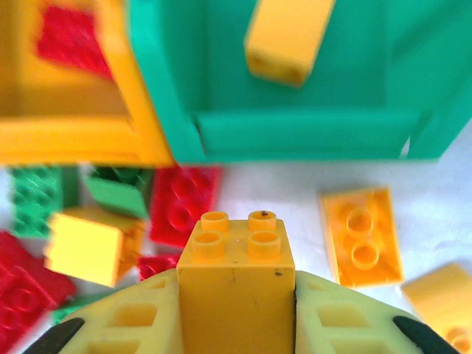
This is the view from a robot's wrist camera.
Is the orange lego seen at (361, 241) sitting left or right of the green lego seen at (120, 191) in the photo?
Right.

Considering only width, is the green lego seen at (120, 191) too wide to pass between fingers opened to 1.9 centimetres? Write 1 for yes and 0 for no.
1

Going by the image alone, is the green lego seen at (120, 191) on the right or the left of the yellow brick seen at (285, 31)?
Left.

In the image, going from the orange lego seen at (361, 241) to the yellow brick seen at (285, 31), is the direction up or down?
Up.

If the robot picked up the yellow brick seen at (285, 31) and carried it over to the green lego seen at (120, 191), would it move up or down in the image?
Down.

